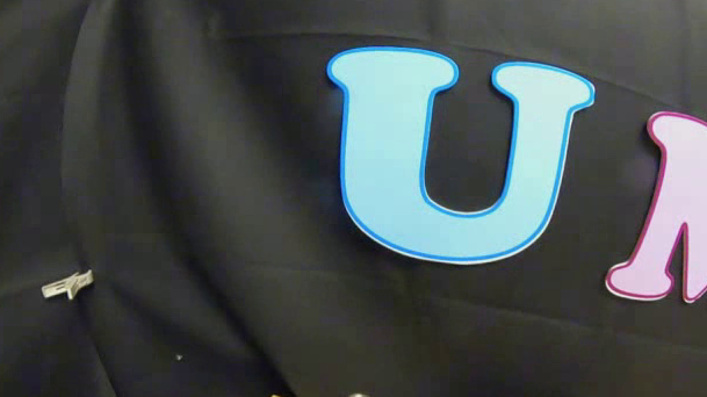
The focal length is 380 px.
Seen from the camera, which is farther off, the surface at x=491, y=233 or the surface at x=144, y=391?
The surface at x=144, y=391
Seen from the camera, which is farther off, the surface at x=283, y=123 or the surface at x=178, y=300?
The surface at x=178, y=300
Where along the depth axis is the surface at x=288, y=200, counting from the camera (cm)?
51.1 cm
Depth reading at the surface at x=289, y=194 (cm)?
51.0 cm
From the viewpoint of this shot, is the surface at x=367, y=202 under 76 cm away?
Yep
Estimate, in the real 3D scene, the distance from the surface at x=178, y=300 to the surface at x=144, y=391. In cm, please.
29.7 cm
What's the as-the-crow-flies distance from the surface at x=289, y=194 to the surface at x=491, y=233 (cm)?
27.5 cm
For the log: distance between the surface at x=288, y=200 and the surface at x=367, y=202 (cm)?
11.2 cm
